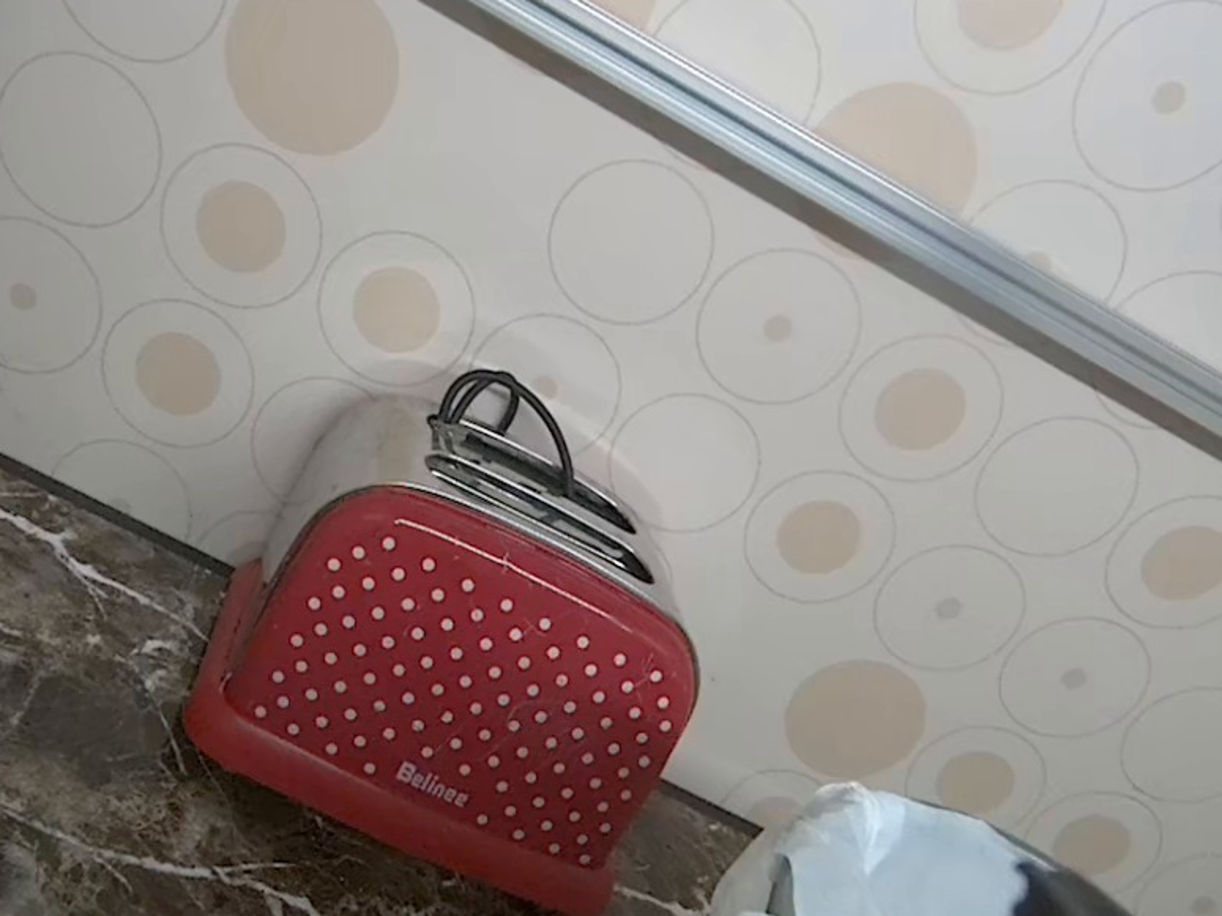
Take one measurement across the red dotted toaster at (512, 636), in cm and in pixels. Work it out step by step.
Physical size ≈ 25.2 cm
Edges: (272, 533), (689, 713)
Size in the image = √((689 − 272)² + (713 − 533)²) = 454 px
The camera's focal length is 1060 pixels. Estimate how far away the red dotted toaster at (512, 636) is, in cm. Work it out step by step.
Depth = focal length × physical size ÷ size in the image = 1060 × 25.2 ÷ 454 = 58.8 cm
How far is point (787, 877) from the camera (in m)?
0.315
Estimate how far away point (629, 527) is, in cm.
68.0
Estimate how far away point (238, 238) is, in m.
0.685
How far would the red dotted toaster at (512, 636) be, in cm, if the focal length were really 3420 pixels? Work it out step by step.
Depth = focal length × physical size ÷ size in the image = 3420 × 25.2 ÷ 454 = 189.8 cm
